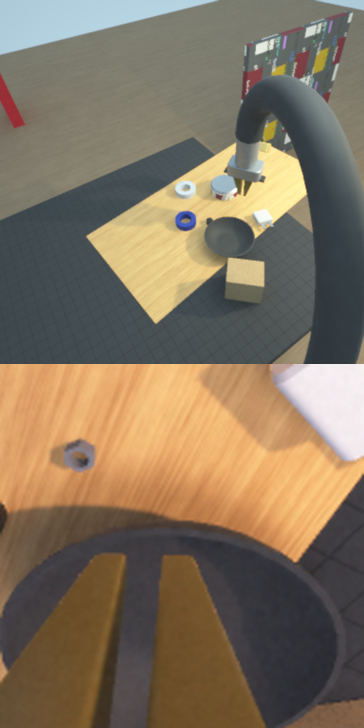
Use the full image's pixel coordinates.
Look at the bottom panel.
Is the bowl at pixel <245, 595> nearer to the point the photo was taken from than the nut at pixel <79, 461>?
No.
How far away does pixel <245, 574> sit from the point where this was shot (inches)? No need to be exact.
The depth is 9 inches.
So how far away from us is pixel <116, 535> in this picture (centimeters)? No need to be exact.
I'd estimate 19 centimeters.
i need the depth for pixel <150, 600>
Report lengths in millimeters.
Maybe 248 millimeters.
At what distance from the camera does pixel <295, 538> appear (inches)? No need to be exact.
The depth is 9 inches.
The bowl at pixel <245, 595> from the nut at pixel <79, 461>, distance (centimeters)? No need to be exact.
My estimate is 9 centimeters.
